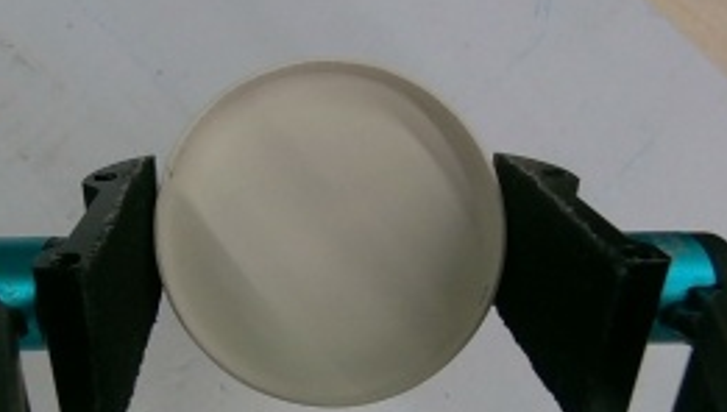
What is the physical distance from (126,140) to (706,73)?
0.274 meters

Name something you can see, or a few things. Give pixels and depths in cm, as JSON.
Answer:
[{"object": "uppermost cup", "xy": [327, 232], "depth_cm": 9.4}]

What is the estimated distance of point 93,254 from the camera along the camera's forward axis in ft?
0.236

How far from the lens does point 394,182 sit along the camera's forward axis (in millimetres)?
96

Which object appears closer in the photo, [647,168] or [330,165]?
[330,165]

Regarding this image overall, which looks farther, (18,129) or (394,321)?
(18,129)

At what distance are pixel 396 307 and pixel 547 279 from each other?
22mm

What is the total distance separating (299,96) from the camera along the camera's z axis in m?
0.094

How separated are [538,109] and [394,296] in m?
0.224

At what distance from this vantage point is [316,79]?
0.093m

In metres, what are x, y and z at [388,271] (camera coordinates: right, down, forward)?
(0.004, 0.010, 0.095)

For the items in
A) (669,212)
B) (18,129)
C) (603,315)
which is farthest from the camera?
(669,212)

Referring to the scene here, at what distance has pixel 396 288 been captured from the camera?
9.5 cm

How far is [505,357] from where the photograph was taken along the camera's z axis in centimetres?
27.3

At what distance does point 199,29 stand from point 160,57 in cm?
2.3

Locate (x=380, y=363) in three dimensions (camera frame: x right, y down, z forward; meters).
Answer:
(0.002, 0.024, 0.093)

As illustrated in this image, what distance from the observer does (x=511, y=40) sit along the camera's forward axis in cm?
30.3

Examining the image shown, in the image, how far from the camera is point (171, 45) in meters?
0.278
